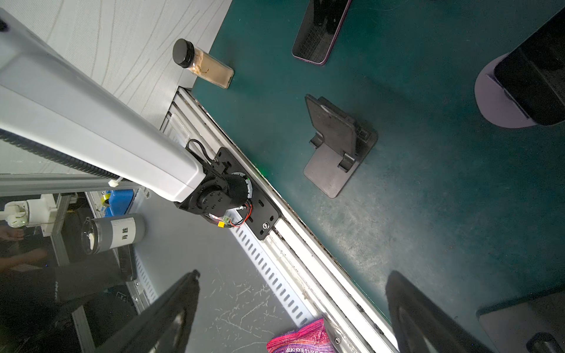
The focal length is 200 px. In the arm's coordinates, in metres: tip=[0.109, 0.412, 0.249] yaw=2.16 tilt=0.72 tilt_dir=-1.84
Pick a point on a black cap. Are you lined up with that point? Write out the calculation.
Black cap: at (183, 49)
Going straight down, the gripper lands at: (367, 216)
Error right in the image ≈ -0.280 m
Error up in the image ≈ 0.261 m
Image right, in the arm's axes = (cos(yaw), sin(yaw)) = (cos(2.16), sin(2.16)) = (-0.556, 0.831)
Image up, in the arm's axes = (-sin(yaw), cos(yaw)) = (-0.831, -0.556)
Move = error right * image right + error up * image up = -0.280 * (-0.556, 0.831) + 0.261 * (-0.831, -0.556) = (-0.061, -0.378) m
Goal = tip + move = (0.109, 0.412) + (-0.061, -0.378) = (0.048, 0.034) m
Distance to move = sqrt((-0.061)^2 + (-0.378)^2) = 0.383 m
Lined up (within 0.02 m)? 0.383 >= 0.02, so no
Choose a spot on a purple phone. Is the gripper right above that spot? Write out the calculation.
Purple phone: at (324, 16)
Going straight down, the gripper lands at: (367, 216)
Error right in the image ≈ -0.063 m
Error up in the image ≈ 0.309 m
Image right, in the arm's axes = (cos(yaw), sin(yaw)) = (cos(2.16), sin(2.16)) = (-0.556, 0.831)
Image up, in the arm's axes = (-sin(yaw), cos(yaw)) = (-0.831, -0.556)
Move = error right * image right + error up * image up = -0.063 * (-0.556, 0.831) + 0.309 * (-0.831, -0.556) = (-0.222, -0.224) m
Goal = tip + move = (0.109, 0.412) + (-0.222, -0.224) = (-0.113, 0.188) m
Distance to move = sqrt((-0.222)^2 + (-0.224)^2) = 0.315 m
Lined up (within 0.02 m)? 0.315 >= 0.02, so no
